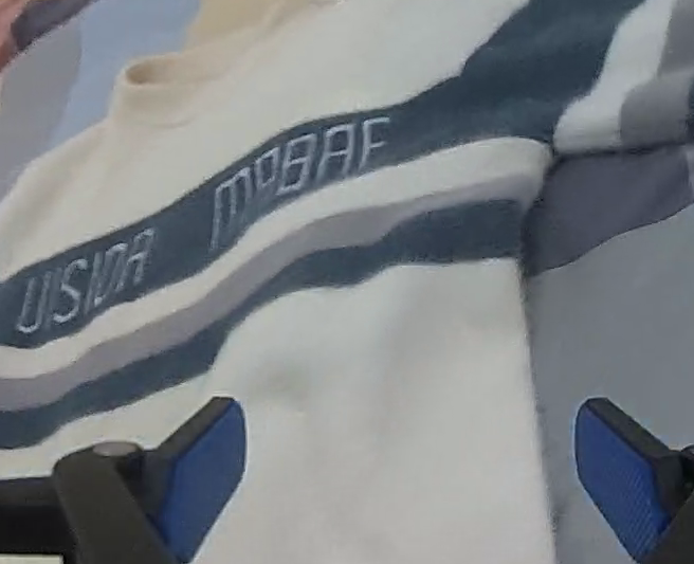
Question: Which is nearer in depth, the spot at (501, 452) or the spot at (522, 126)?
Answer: The spot at (501, 452)

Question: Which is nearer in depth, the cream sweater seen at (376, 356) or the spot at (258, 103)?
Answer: The cream sweater seen at (376, 356)

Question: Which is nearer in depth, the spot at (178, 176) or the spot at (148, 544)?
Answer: The spot at (148, 544)

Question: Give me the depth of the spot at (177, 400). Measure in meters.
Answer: About 0.446 m

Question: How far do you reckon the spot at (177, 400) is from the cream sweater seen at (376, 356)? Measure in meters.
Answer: About 0.143 m

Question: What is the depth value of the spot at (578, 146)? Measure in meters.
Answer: About 0.414 m

